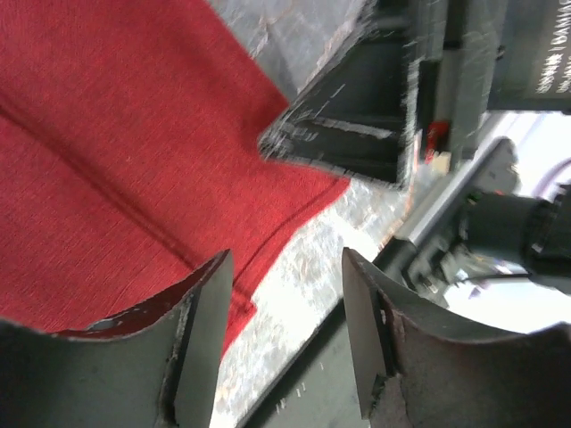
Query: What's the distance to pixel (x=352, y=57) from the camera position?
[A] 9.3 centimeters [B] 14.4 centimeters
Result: B
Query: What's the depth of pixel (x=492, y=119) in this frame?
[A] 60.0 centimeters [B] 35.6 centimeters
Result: B
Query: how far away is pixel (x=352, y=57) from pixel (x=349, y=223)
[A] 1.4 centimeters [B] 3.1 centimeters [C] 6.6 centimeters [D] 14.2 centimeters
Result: D
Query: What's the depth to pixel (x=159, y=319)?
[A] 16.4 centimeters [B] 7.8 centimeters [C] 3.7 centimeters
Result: B
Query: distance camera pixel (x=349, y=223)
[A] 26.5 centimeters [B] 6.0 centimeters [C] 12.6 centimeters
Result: A
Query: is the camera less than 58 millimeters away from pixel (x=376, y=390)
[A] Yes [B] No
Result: B
